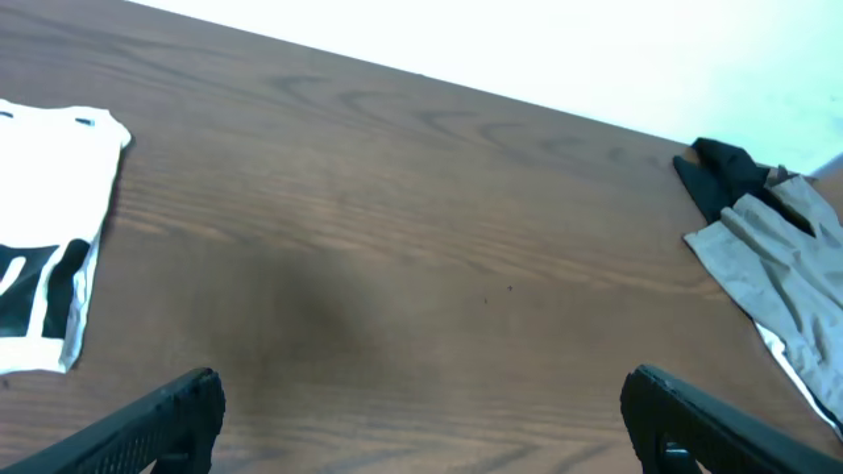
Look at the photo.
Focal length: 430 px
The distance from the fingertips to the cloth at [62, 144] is 0.430 metres.
